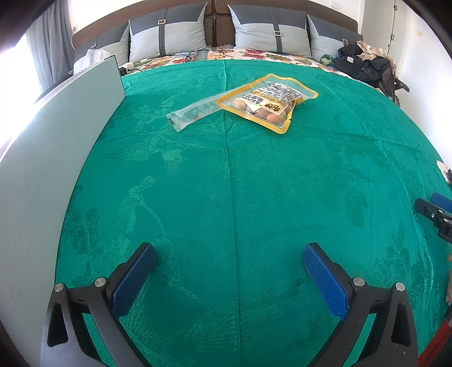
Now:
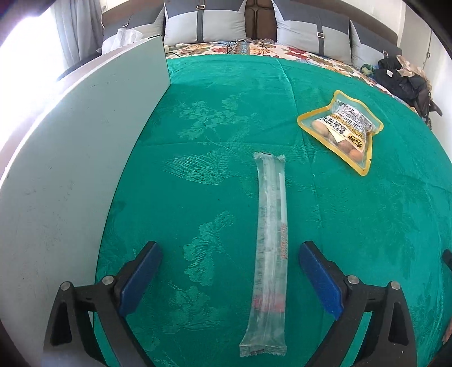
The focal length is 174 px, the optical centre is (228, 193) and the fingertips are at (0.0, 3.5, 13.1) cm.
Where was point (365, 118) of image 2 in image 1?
[292, 90]
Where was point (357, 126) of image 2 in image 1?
[277, 95]
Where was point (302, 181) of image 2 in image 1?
[215, 146]
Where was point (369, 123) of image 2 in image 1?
[297, 93]
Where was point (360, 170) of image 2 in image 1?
[278, 129]
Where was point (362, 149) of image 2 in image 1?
[279, 112]
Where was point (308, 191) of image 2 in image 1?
[220, 153]
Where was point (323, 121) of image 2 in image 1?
[241, 98]
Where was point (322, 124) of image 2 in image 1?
[240, 100]
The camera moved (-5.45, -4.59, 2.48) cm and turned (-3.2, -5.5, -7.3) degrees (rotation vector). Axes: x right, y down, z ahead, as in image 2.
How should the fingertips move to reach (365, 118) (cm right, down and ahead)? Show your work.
Same point in image 1: (292, 90)
Lens distortion: too large to triangulate
Estimated depth ≈ 16.7 cm
Right of the camera ≈ 18.8 cm
Down from the camera ≈ -10.4 cm
From the fingertips = (right, down, depth) - fingertips = (18.8, -10.4, 16.7) - (0.0, 3.5, 13.1) = (18.8, -13.9, 3.6) cm
Between the fingers? no
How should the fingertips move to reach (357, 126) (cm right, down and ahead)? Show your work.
Same point in image 1: (277, 95)
Lens distortion: too large to triangulate
Estimated depth ≈ 15.2 cm
Right of the camera ≈ 15.2 cm
Down from the camera ≈ -8.0 cm
From the fingertips = (right, down, depth) - fingertips = (15.2, -8.0, 15.2) - (0.0, 3.5, 13.1) = (15.2, -11.5, 2.1) cm
Between the fingers? no
